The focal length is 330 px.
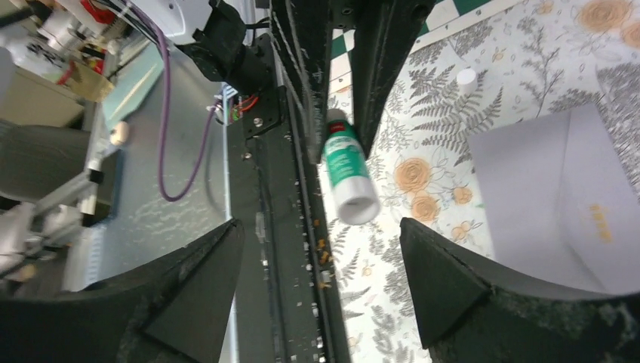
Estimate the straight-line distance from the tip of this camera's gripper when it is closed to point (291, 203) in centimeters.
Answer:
28.7

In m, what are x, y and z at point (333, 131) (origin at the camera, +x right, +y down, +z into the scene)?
(0.005, -0.028, 0.171)

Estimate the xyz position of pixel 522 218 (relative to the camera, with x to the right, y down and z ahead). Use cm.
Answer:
(18.1, 3.0, 29.3)

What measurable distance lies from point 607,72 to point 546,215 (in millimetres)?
146

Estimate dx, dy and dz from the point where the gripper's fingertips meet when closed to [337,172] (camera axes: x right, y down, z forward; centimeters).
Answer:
(0.8, -2.4, 0.1)

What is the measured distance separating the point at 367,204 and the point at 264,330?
312mm

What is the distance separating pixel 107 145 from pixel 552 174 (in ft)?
2.815

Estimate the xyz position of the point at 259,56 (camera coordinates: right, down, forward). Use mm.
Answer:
(-109, -220, 556)

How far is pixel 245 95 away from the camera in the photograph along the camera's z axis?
0.531 metres

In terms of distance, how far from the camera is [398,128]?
0.389 meters

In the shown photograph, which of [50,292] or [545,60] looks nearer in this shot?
[545,60]

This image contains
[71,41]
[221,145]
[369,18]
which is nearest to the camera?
[369,18]

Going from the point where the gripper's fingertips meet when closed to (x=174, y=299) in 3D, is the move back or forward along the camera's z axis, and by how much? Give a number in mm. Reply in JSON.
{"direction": "back", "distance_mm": 68}

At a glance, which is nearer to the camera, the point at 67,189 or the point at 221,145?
the point at 221,145

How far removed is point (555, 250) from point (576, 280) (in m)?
0.026

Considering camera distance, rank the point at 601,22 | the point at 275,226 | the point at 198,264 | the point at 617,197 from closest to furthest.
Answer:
1. the point at 198,264
2. the point at 617,197
3. the point at 601,22
4. the point at 275,226

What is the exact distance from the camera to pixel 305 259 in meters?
0.396

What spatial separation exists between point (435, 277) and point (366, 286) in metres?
0.258

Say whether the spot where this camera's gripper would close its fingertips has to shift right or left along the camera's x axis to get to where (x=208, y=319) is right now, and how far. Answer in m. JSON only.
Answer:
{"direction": "left", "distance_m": 0.036}

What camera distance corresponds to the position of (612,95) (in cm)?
28.9

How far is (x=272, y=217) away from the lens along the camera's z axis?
44.3cm

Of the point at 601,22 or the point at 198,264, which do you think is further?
the point at 601,22

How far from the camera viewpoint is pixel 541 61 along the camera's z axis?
33.0cm

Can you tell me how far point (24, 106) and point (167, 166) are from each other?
6.292ft

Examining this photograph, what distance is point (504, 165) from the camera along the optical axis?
31.5 cm

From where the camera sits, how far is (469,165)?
1.096 ft

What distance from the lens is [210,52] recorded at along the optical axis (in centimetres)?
42.0
